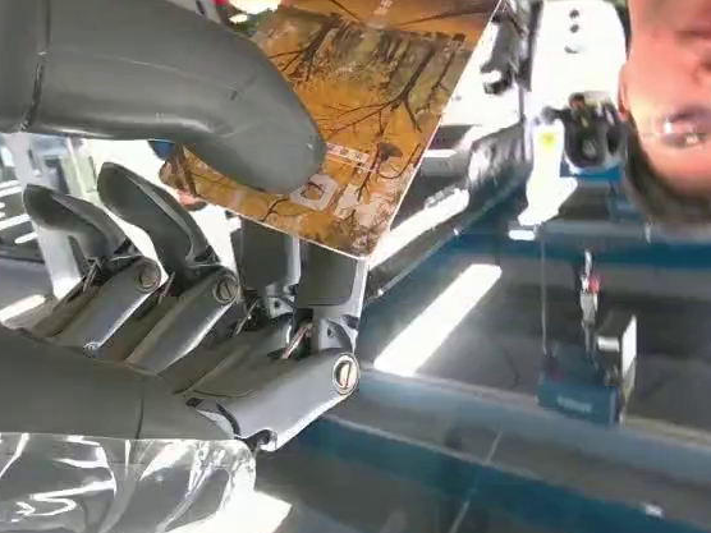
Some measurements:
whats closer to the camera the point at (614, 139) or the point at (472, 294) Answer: point at (614, 139)
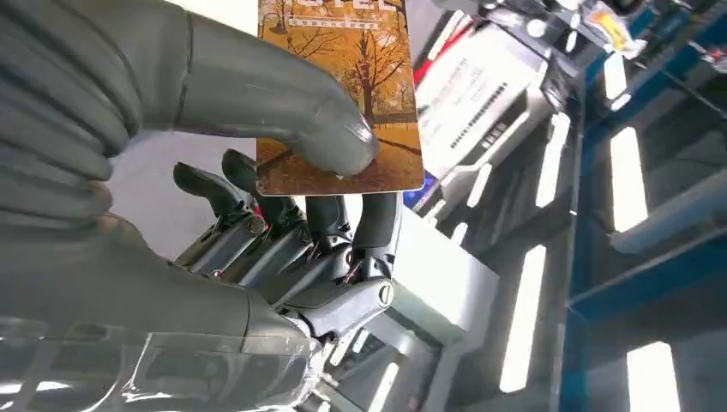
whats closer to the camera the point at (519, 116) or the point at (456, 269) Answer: point at (456, 269)
